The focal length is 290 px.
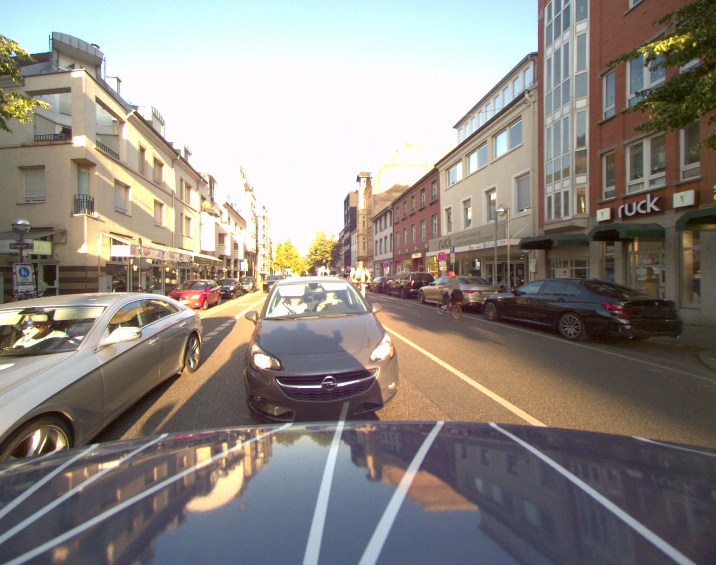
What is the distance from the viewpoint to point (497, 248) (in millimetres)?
13725

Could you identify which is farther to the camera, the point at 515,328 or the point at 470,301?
the point at 470,301

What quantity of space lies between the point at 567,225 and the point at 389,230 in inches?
1001

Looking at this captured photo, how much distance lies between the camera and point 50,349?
10.6 feet

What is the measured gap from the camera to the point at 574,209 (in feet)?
37.8

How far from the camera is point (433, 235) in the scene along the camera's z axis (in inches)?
969

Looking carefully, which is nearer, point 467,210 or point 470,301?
point 470,301

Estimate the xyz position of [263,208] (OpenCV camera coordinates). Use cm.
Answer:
(-2035, -1582, 6126)

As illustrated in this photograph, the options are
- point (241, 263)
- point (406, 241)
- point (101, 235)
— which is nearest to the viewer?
point (101, 235)

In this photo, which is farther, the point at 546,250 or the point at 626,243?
the point at 546,250

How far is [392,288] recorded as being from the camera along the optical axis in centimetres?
2135

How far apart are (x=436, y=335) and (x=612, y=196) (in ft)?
29.4

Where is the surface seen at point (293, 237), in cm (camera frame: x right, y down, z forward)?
(-1480, -1033, 6601)

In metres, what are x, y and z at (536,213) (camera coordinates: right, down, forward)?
(8.09, -3.16, 13.84)

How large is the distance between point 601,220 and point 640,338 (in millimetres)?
6469

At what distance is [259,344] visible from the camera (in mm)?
3097

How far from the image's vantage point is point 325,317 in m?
4.30

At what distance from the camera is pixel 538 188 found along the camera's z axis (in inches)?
540

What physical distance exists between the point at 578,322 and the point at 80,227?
1790cm

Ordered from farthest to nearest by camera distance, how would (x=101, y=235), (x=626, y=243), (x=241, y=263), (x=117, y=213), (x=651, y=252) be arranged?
(x=241, y=263) → (x=117, y=213) → (x=101, y=235) → (x=651, y=252) → (x=626, y=243)

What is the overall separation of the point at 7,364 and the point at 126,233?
1504 centimetres

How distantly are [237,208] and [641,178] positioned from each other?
4273 cm

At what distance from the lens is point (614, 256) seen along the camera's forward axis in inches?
421
